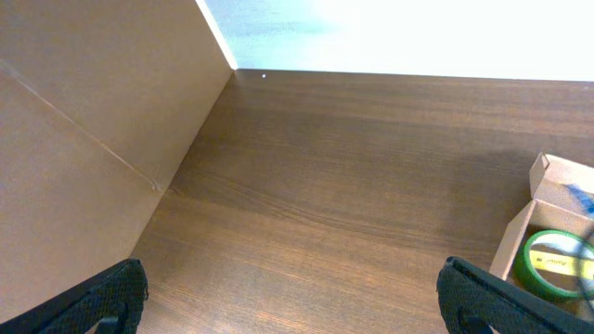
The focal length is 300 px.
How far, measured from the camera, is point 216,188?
68.1cm

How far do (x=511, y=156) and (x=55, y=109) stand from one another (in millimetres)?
790

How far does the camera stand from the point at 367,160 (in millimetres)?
627

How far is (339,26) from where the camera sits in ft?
2.233

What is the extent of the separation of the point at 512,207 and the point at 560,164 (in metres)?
0.099

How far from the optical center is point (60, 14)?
18.11 inches

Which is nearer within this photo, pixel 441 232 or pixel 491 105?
pixel 441 232

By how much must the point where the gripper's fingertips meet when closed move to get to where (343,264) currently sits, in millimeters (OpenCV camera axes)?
(81, 136, 431)

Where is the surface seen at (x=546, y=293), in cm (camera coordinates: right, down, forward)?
(34.4, 17.5, 41.4)

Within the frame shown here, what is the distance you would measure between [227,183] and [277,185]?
0.388 feet

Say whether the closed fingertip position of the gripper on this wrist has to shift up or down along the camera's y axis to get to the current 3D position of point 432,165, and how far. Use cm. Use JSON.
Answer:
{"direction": "up", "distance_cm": 3.8}

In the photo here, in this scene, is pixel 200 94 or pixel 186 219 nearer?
pixel 186 219

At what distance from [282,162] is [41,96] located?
43.0 centimetres

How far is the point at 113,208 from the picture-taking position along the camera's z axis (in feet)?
1.940

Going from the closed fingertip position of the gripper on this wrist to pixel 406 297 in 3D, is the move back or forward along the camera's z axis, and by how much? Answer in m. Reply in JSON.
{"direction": "forward", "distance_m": 0.382}

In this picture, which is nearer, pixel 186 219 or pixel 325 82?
pixel 186 219

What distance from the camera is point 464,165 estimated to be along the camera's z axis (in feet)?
1.876

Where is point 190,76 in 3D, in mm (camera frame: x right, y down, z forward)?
(-262, -223, 733)

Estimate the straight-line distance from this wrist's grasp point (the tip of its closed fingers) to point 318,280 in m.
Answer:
0.458

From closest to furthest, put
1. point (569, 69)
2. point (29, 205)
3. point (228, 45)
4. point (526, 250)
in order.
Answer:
point (526, 250), point (29, 205), point (569, 69), point (228, 45)

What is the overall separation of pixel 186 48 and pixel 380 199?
0.558m

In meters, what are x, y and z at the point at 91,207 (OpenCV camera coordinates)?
(-0.380, 0.073, 0.549)

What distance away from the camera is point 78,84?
1.629ft

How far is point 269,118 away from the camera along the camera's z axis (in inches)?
29.86

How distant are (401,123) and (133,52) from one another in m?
0.565

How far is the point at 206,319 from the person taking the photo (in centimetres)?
53.2

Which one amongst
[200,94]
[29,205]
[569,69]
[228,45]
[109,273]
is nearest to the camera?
[109,273]
